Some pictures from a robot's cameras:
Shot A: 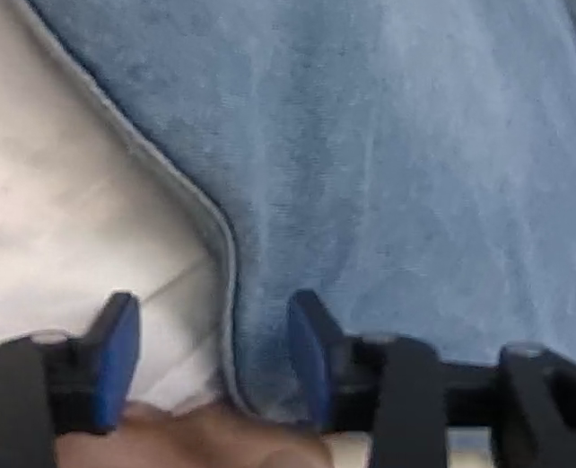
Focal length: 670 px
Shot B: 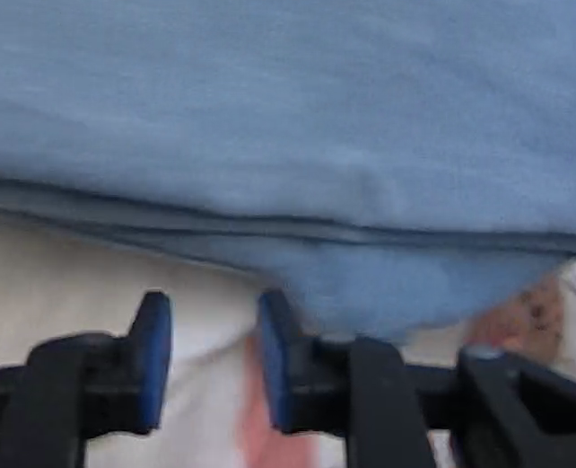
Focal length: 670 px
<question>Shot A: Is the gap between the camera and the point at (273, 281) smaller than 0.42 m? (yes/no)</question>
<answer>yes</answer>
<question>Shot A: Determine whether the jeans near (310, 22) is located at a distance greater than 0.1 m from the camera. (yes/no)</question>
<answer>yes</answer>
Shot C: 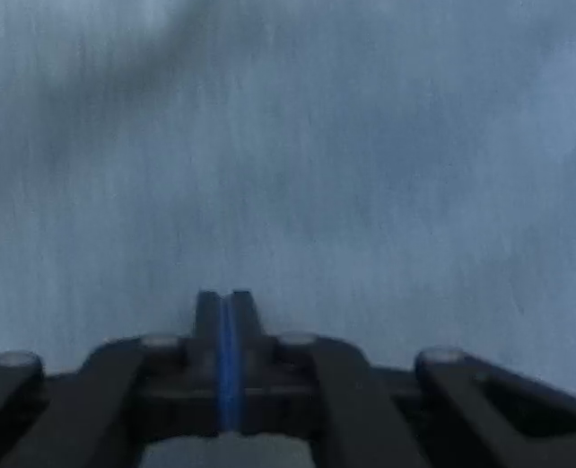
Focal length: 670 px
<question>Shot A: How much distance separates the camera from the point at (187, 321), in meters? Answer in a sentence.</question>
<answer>The depth is 0.170 m.</answer>
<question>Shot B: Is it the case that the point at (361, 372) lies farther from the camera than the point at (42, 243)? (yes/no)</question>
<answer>no</answer>
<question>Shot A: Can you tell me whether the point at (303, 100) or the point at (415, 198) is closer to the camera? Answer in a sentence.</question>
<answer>The point at (303, 100) is the nearer one.</answer>
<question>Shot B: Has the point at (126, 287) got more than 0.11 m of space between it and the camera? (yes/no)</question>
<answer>yes</answer>
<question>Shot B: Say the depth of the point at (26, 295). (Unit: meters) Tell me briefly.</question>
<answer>Depth: 0.170 m.</answer>
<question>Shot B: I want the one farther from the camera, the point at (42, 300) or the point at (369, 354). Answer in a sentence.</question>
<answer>It would be the point at (42, 300).</answer>
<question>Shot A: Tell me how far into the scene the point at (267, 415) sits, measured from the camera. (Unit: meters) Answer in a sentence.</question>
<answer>The point at (267, 415) sits about 0.178 m away.</answer>
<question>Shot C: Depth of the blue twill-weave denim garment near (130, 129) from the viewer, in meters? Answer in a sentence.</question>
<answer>It's about 0.149 m away.</answer>
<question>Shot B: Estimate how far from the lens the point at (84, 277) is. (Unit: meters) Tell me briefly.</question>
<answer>Approximately 0.184 m.</answer>
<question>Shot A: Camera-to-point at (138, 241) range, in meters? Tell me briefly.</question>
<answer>0.165 m, roughly.</answer>
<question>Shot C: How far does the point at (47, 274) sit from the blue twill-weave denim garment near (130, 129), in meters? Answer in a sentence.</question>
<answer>They're about 0.039 m apart.</answer>
